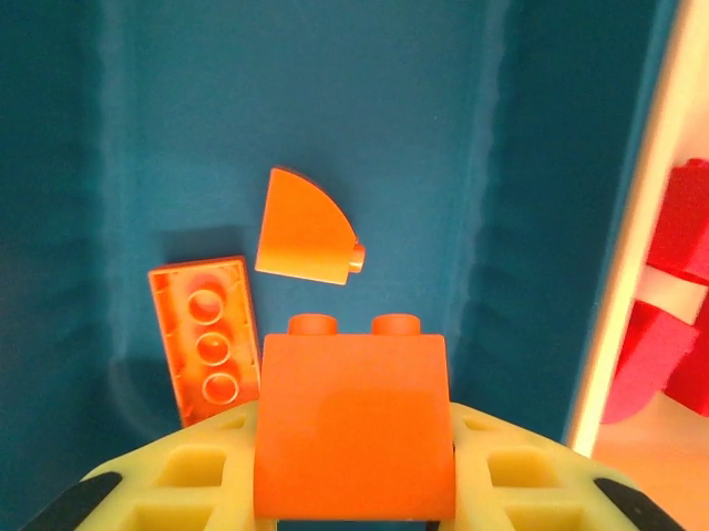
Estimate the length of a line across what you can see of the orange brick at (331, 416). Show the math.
Physical span ≈ 3.0 cm
Endpoints: (259, 416), (449, 418)
Span in pixels = √((449 - 259)² + (418 - 416)²) = 190 px
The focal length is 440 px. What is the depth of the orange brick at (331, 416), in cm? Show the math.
Depth = focal length × physical span / span in pixels = 440 × 3.0 / 190 = 6.9 cm
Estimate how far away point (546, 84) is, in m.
0.137
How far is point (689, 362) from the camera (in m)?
0.189
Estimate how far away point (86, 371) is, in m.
0.152
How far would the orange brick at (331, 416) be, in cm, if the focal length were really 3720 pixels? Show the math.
Depth = focal length × physical span / span in pixels = 3720 × 3.0 / 190 = 58.7 cm
